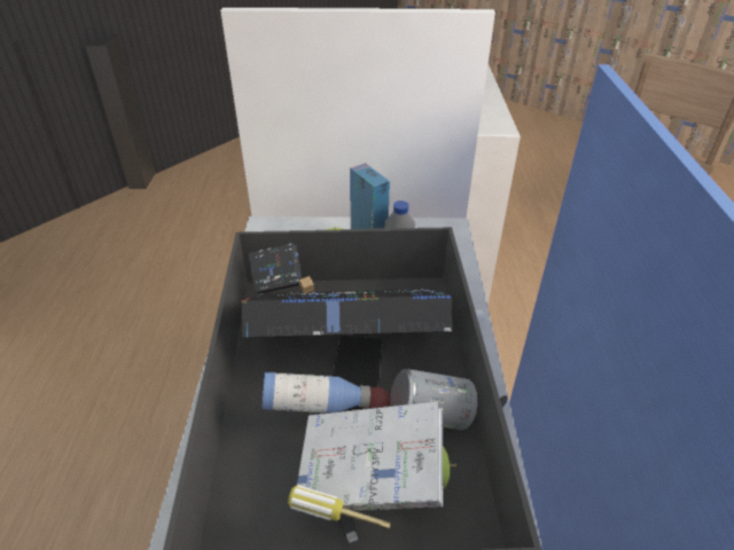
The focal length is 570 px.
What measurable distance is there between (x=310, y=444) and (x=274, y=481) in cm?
7.8

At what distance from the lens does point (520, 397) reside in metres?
1.61

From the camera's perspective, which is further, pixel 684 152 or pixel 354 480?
pixel 684 152

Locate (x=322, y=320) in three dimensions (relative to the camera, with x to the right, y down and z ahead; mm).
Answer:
(-65, 67, 837)

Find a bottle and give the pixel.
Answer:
(312, 393)

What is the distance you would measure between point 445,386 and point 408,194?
0.63 metres

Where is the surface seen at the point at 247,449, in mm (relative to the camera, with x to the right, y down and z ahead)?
(-174, 254, 824)

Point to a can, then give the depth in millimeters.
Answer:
(440, 390), 798 millimeters

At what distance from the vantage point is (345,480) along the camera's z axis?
2.343 feet

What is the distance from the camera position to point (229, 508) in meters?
0.76

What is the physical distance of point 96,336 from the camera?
230.9 cm

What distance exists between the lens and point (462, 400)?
0.81 m

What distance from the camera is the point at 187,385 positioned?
2116 mm

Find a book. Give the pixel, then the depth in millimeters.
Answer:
[376,457], 720 millimeters

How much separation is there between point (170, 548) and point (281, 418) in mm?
286

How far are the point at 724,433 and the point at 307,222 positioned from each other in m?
0.87

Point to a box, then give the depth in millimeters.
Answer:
(368, 197), 1089 millimeters

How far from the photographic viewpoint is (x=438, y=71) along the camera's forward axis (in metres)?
1.15

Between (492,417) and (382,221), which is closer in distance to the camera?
(492,417)

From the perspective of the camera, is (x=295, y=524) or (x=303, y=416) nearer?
(x=295, y=524)

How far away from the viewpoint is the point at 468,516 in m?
0.75
